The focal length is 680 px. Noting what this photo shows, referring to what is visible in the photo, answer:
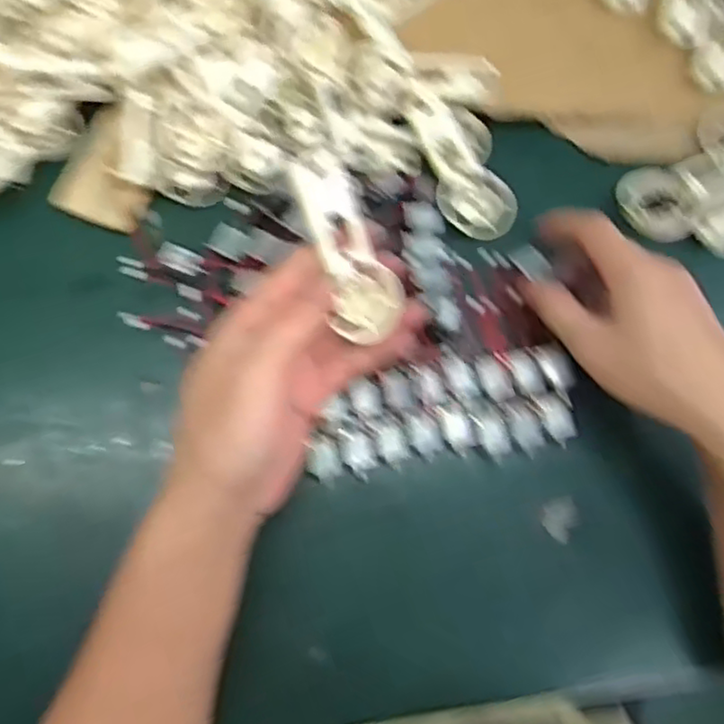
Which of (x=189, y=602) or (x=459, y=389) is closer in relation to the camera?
(x=189, y=602)

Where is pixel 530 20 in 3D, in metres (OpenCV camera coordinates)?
(0.119, -0.243, 0.447)

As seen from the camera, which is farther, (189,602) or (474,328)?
(474,328)

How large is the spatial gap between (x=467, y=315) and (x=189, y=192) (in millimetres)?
192

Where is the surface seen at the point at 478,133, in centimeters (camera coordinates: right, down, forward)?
(7.7, -15.2, 42.8)

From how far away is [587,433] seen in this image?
427mm

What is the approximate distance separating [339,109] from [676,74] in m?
0.23

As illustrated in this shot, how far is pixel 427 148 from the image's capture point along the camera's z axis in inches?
16.33

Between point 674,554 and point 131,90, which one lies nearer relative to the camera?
point 131,90

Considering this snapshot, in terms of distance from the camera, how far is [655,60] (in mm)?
439

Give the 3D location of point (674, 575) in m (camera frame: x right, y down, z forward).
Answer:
(0.182, 0.120, 0.427)

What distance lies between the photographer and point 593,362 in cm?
37.2

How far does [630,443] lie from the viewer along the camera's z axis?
0.42 meters

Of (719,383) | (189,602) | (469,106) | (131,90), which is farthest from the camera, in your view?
(469,106)

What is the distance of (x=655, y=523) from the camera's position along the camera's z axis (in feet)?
1.40

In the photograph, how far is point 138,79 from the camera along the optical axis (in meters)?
0.39

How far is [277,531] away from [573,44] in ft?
1.22

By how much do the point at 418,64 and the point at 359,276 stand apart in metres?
0.18

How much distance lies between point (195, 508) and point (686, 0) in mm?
453

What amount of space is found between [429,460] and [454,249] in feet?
0.42

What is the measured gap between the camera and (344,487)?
0.41m

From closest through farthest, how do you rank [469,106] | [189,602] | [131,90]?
[189,602]
[131,90]
[469,106]

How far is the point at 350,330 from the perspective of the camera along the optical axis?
33.5 cm
